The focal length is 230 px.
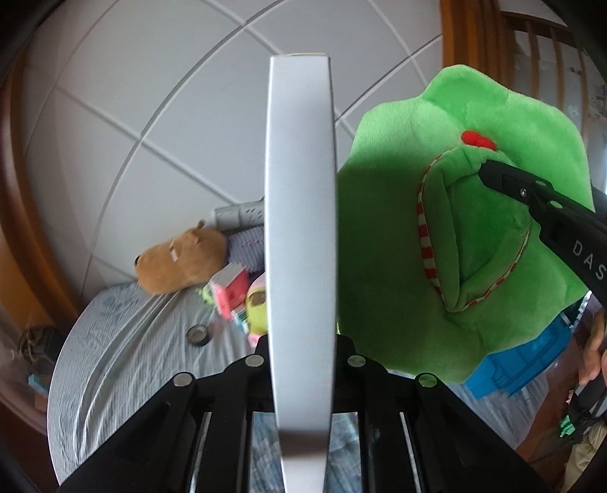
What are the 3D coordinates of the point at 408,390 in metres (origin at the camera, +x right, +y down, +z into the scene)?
(0.036, 0.046, 0.064)

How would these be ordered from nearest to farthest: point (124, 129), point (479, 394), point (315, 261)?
point (315, 261) → point (479, 394) → point (124, 129)

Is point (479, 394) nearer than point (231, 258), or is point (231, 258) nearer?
point (479, 394)

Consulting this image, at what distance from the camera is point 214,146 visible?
1.846 ft

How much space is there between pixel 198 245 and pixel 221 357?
0.945 feet

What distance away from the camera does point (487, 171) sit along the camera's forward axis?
0.285 ft

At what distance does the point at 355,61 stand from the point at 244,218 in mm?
631

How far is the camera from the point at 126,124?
16.39 inches

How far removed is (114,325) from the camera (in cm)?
48.6

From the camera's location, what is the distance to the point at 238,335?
517 millimetres

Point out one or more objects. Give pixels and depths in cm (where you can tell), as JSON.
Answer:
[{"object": "green plush", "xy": [455, 227]}, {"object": "pink box", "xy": [229, 284], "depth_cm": 50.2}, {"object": "power strip", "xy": [239, 212], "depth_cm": 69.4}, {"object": "blue-striped tablecloth", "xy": [125, 352], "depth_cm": 42.7}, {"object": "brown plush", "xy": [182, 261], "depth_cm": 55.4}, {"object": "flat white box", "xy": [301, 246], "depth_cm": 5.2}]

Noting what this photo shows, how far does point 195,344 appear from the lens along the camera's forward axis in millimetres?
476

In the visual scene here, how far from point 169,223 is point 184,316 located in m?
0.29

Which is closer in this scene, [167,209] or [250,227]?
[167,209]

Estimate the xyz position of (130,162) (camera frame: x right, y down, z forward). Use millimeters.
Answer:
(-482, -260, 483)

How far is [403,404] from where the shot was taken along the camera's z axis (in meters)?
0.06

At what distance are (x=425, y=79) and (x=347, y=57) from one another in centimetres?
36.2

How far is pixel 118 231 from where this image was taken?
0.57 meters
